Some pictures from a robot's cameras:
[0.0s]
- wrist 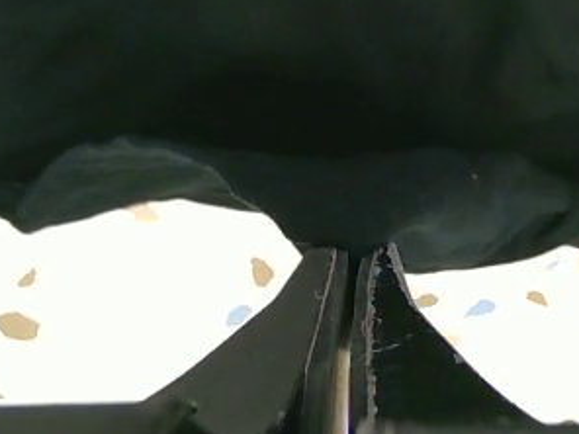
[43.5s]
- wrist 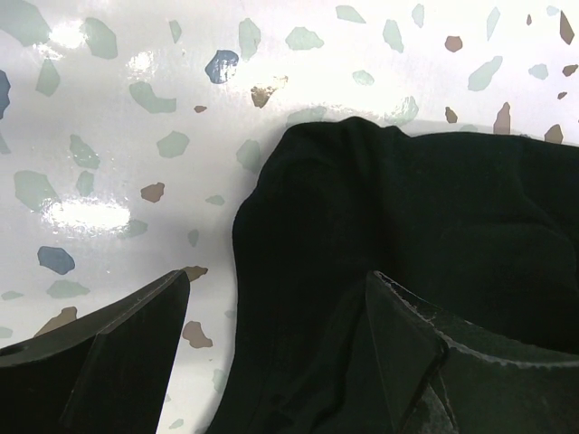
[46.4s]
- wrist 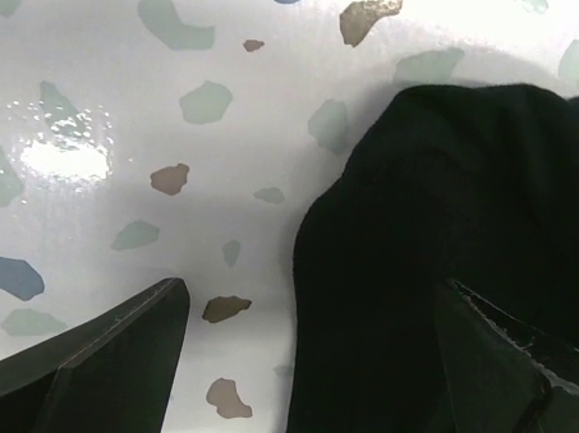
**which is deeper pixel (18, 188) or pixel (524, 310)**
pixel (524, 310)

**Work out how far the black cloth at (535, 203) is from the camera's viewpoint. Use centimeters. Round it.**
15 cm

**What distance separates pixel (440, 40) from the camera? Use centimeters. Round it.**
14 cm

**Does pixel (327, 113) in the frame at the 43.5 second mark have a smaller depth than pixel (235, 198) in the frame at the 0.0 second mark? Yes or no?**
yes

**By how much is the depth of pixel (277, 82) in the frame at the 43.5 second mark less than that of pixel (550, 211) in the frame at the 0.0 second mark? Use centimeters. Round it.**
17 cm

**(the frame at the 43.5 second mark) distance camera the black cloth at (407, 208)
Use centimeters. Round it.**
17 cm

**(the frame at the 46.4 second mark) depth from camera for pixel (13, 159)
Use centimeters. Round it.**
14 cm

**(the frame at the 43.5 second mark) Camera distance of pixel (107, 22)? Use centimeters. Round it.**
14 cm

